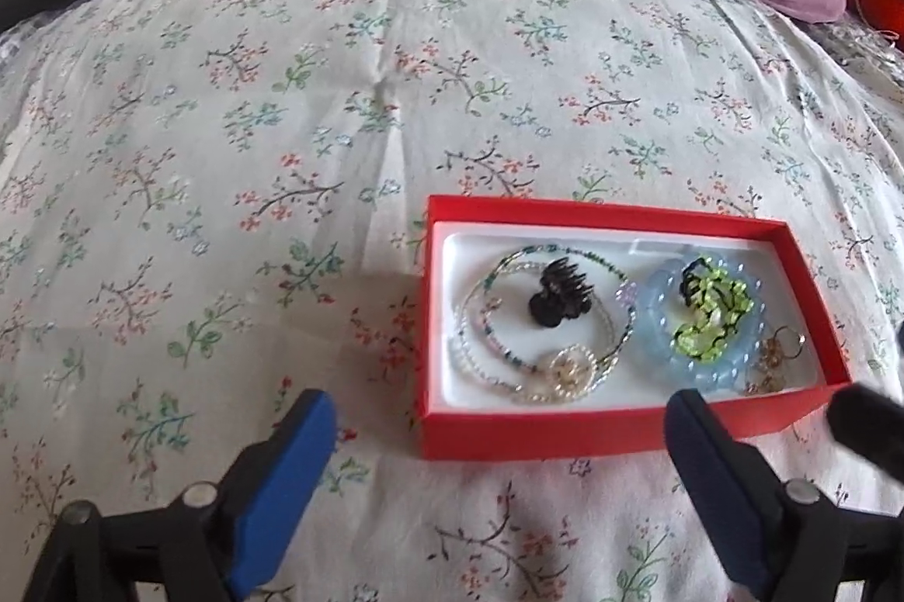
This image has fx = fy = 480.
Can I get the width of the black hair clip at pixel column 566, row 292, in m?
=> 0.025
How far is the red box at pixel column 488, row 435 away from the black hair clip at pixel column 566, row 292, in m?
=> 0.060
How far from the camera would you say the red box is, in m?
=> 0.151
